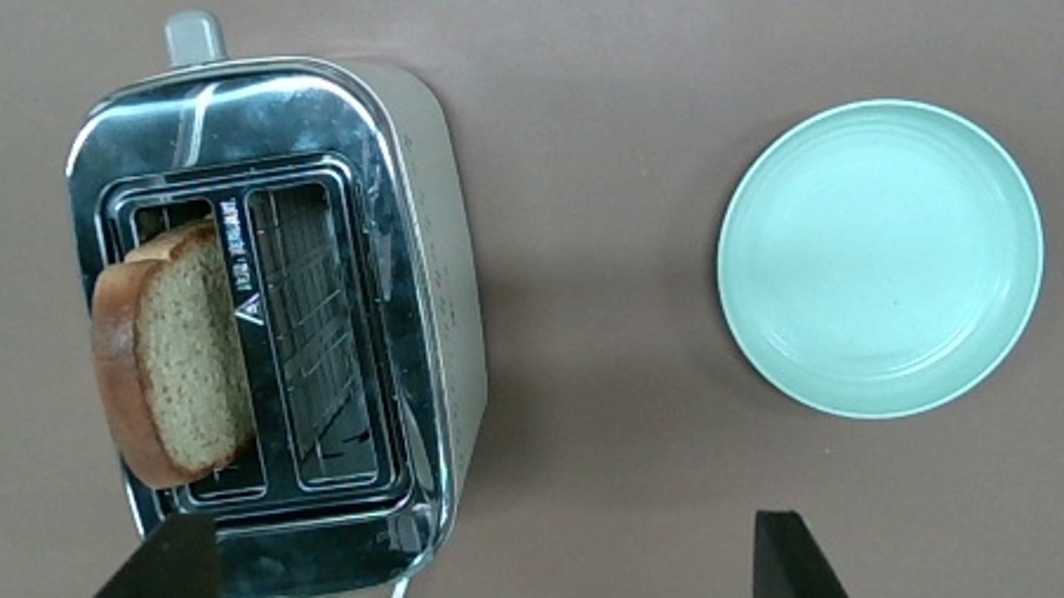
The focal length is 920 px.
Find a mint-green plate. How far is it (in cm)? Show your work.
Position in the image: (881, 246)
Edges: (719, 258), (1041, 258)
Size in pixels = 1041 - 719 = 322 px
Actual size: about 19.8 cm
Depth = focal length * actual size / size in pixels = 920 * 19.8 / 322 = 56.6 cm
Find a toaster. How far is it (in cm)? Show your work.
Position in the image: (316, 163)
Edges: (244, 60), (325, 591)
Size in pixels = sqrt((325 - 244)^2 + (591 - 60)^2) = 537 px
Actual size: about 24.4 cm
Depth = focal length * actual size / size in pixels = 920 * 24.4 / 537 = 41.8 cm
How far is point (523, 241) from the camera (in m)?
0.58
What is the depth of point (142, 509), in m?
0.41
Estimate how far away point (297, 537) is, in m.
0.41
